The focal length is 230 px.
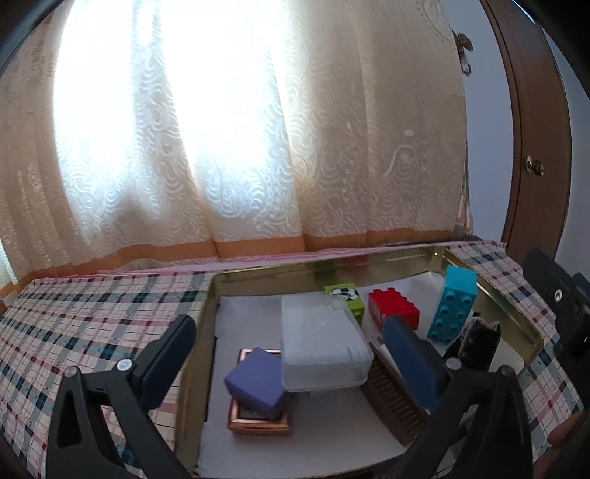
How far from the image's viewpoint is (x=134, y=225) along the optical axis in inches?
13.37

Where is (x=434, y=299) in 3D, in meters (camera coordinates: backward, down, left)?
(-0.219, 0.055, -0.171)

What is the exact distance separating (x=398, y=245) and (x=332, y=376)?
1.029ft

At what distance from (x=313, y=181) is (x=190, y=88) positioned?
225mm

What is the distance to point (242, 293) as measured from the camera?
0.239 meters

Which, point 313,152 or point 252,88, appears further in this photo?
point 313,152

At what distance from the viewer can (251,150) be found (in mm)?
270

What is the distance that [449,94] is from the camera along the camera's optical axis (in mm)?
228

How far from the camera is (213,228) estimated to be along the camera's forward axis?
1.109 ft

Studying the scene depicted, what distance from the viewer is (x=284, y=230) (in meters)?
0.340

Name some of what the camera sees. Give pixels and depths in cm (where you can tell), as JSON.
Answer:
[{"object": "translucent white plastic box", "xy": [325, 346], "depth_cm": 12.5}, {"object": "brown wooden comb", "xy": [391, 398], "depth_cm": 12.0}, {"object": "turquoise studded toy brick", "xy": [455, 306], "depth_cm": 14.6}, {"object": "cream patterned curtain", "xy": [221, 147], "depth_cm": 26.7}, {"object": "plaid-clothed worktop", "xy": [92, 313]}, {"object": "shallow gold-coloured metal tin", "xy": [531, 334]}]

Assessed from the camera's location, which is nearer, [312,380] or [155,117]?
[312,380]

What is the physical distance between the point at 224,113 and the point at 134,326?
0.294 meters

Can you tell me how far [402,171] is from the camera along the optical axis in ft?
0.980

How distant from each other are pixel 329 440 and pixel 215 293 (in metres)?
0.173

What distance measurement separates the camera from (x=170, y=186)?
282 mm

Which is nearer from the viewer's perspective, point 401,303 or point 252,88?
point 401,303

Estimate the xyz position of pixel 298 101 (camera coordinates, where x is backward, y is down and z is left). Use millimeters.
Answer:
(-263, -210, -14)
